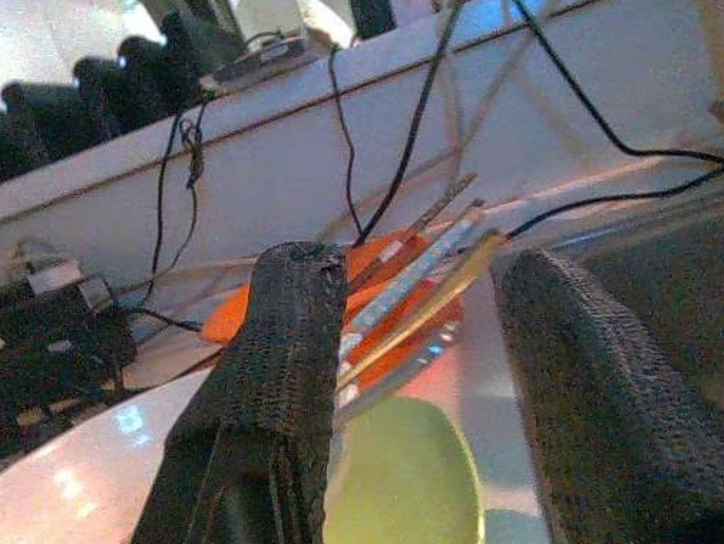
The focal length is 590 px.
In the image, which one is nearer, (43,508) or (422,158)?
(43,508)

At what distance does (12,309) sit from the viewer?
57.1 centimetres

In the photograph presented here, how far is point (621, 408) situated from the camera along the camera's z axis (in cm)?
6.4

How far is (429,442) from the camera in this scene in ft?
0.86

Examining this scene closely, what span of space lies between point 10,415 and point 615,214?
52.1 centimetres

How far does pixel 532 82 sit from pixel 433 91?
0.311ft

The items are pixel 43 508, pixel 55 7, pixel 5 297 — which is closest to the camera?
pixel 43 508

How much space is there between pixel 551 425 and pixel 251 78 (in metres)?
0.52

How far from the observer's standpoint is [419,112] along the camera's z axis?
20.47 inches

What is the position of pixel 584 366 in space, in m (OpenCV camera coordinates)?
(0.028, 0.012, 0.072)

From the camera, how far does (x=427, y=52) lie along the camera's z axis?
0.53 meters

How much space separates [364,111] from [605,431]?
1.739ft

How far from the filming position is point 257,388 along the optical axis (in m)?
0.07

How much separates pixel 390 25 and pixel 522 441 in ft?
1.53

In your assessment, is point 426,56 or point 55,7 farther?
point 55,7

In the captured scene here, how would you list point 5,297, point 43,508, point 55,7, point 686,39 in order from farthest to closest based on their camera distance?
1. point 55,7
2. point 5,297
3. point 686,39
4. point 43,508

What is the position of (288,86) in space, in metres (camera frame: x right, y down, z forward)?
(-0.071, -0.181, 0.559)

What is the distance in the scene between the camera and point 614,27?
51.1cm

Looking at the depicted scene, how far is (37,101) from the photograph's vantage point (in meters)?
0.66

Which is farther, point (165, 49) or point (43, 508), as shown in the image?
point (165, 49)

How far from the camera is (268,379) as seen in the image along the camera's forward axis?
0.07 m

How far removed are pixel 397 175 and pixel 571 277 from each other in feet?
1.45

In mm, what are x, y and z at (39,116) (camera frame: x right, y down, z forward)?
(-370, -178, 660)
